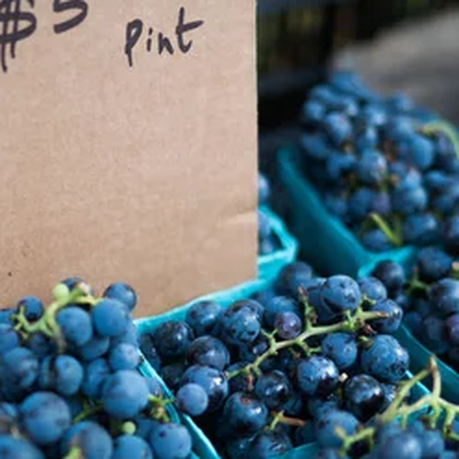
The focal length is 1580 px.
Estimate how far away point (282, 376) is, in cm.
67.5
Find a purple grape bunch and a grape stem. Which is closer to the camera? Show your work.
Purple grape bunch: at (45, 421), depth ≈ 61.5 cm
Grape stem: at (308, 334), depth ≈ 68.5 cm
Depths: 61.5 < 68.5
Answer: purple grape bunch
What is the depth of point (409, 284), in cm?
75.8
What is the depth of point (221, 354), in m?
0.68
